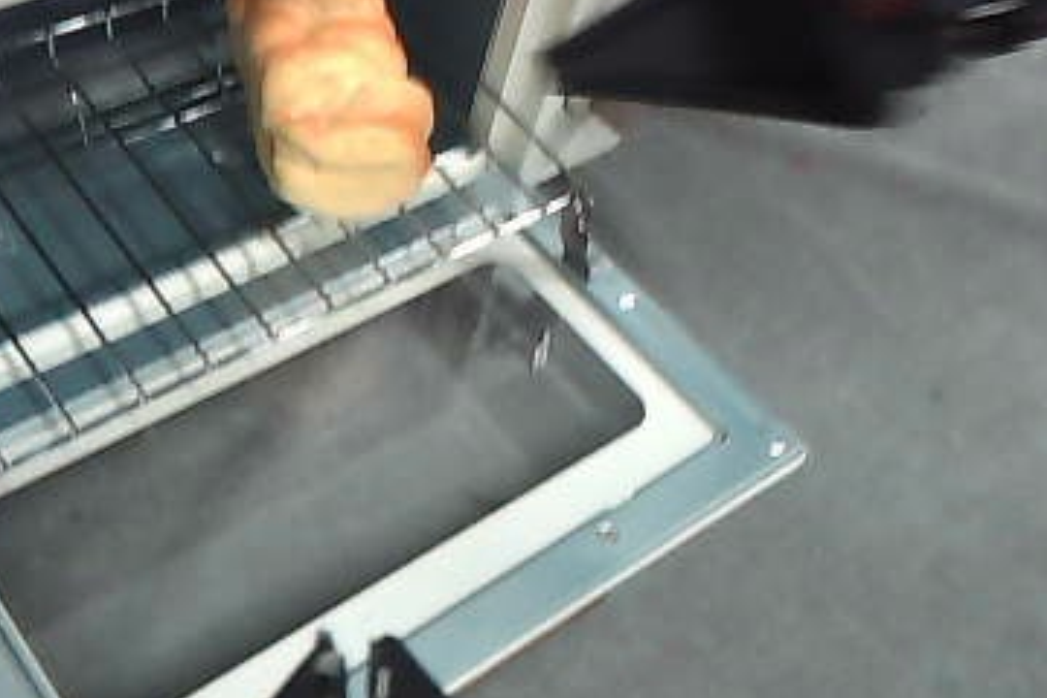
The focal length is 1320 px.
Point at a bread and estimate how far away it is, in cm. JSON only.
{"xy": [341, 111], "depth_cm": 41.7}
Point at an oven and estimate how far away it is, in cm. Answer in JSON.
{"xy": [126, 426], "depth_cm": 43.4}
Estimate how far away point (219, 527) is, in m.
0.455
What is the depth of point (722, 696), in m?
0.444
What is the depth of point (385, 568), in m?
0.454
